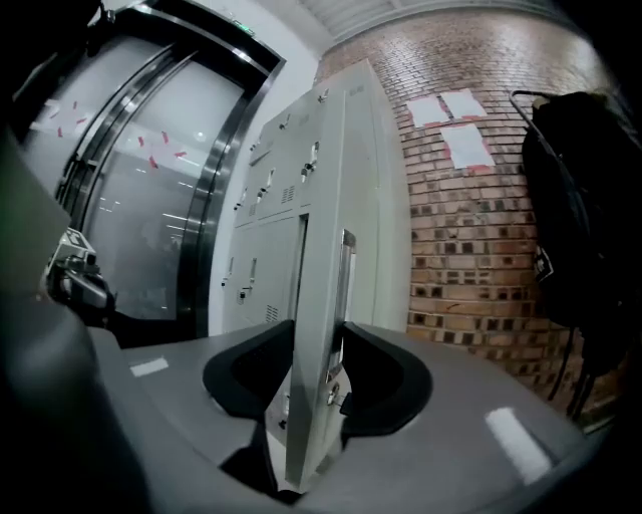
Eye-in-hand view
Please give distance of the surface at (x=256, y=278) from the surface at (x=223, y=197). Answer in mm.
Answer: 605 mm.
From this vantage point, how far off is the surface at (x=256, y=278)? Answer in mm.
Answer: 578 mm.
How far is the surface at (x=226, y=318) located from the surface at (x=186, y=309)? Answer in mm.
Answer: 320 mm.
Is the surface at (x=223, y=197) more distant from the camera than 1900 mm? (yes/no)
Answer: No.
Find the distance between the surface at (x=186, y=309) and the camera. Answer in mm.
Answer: 741 mm.
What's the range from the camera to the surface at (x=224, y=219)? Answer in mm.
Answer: 811 mm.
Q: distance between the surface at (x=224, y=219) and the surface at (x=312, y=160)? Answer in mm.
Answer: 656 mm.
